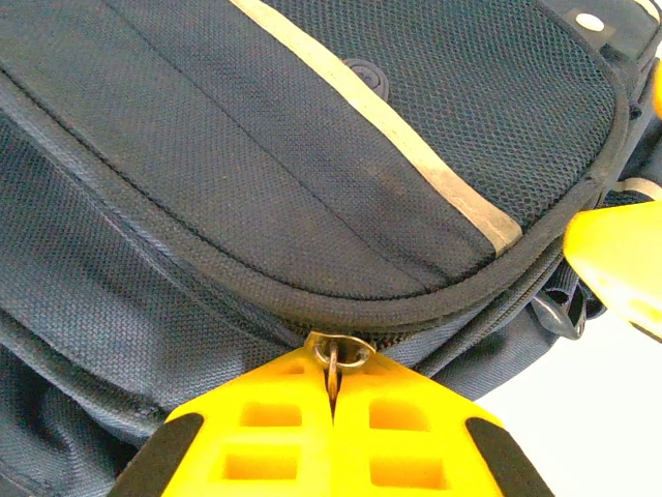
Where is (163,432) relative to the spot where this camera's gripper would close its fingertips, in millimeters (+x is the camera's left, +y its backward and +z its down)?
(25, 36, -2)

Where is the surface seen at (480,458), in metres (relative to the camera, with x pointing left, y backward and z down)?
(-0.020, -0.054, 0.029)

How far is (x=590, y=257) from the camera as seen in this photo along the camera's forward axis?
0.393 feet

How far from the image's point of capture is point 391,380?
7.5cm

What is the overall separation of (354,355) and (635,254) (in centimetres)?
9.1

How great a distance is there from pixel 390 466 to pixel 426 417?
0.42 inches

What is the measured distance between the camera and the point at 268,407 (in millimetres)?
71

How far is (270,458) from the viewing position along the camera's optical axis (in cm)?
5.9

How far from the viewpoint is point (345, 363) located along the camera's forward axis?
8.1 centimetres

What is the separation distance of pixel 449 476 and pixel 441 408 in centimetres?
1.3

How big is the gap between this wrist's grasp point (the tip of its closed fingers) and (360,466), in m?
0.043

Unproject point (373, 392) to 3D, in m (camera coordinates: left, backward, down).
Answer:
(-0.008, -0.071, 0.026)

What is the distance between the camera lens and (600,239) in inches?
4.74

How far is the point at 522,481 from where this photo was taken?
5.0cm

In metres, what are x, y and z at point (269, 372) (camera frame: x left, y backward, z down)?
(0.012, -0.078, 0.024)

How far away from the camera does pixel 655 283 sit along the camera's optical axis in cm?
11.2

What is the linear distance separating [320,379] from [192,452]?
0.027 metres

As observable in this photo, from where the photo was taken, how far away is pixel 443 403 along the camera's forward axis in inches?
2.66
